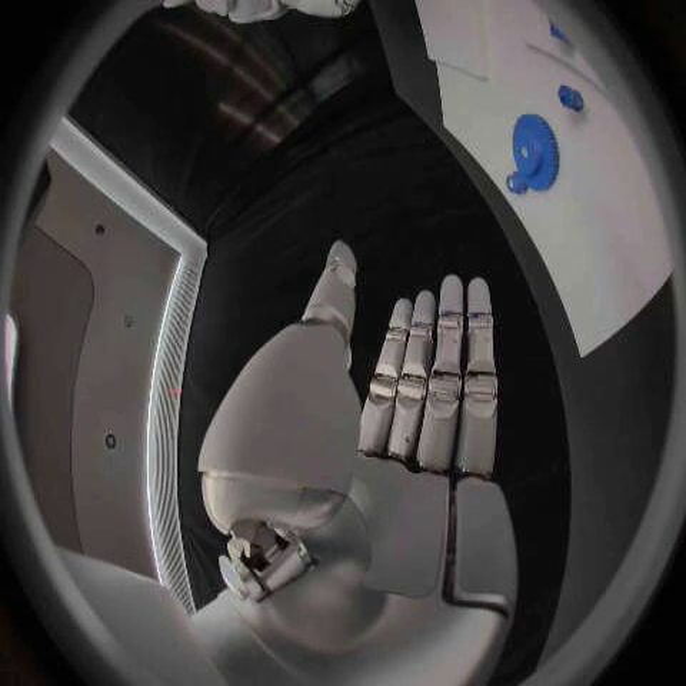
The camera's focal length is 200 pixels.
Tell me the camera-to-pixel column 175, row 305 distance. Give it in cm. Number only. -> 114.9
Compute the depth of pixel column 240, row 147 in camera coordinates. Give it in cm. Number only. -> 101.5
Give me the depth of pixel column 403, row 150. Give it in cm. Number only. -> 87.3
